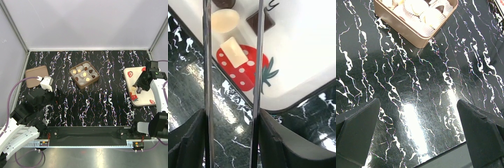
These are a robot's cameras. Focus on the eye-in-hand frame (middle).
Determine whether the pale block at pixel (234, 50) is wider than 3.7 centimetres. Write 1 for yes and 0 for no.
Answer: 0
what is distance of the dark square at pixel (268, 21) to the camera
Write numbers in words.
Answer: Twenty-four centimetres
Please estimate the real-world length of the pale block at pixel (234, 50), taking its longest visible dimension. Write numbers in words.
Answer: Four centimetres
